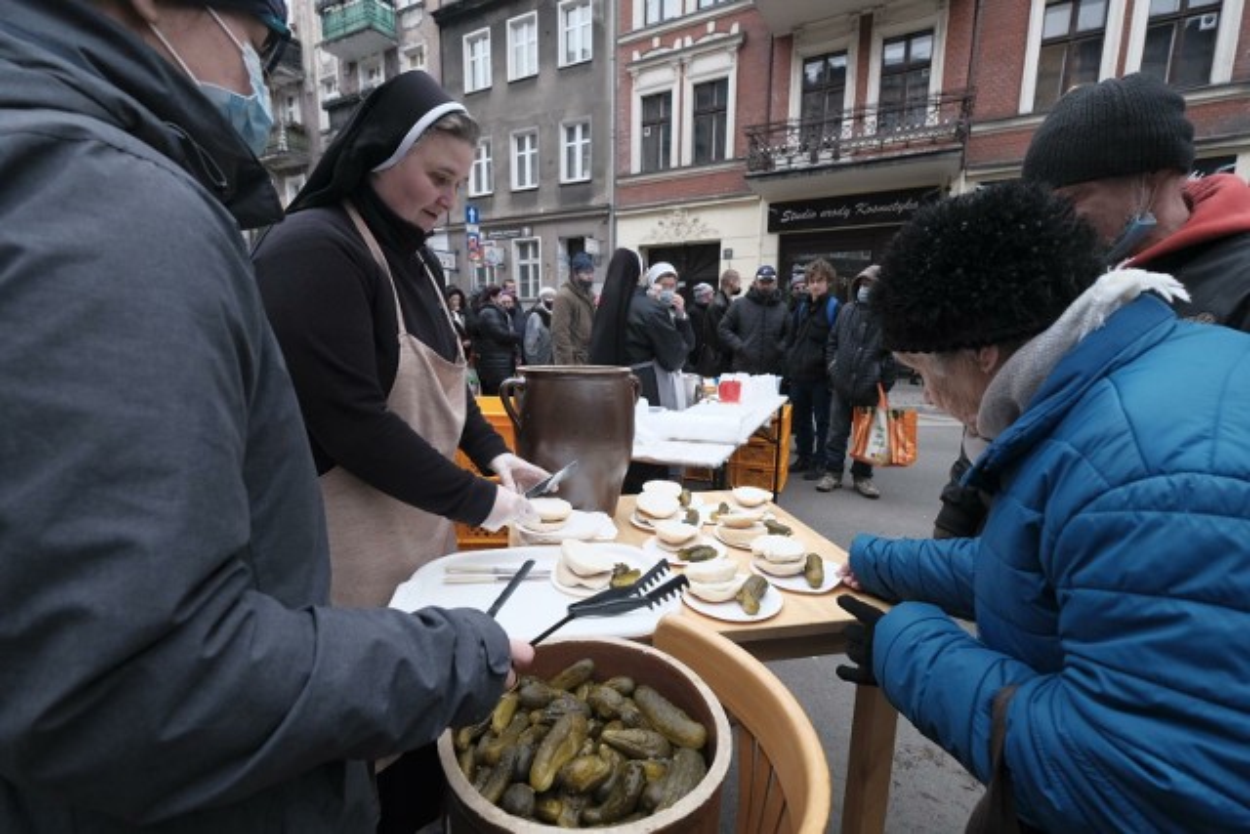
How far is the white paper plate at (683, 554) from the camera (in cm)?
168.3
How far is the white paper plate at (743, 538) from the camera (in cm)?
176.2
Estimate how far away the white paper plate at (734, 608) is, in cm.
134.7
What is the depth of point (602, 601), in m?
1.11
